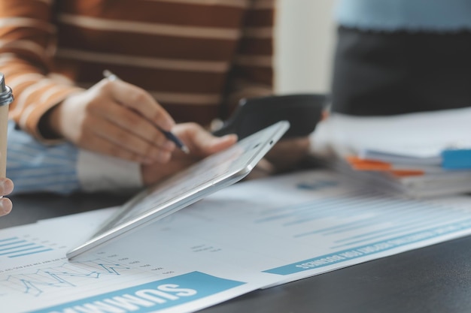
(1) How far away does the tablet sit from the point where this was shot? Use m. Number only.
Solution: 0.873
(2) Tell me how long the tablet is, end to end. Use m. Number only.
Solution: 0.230
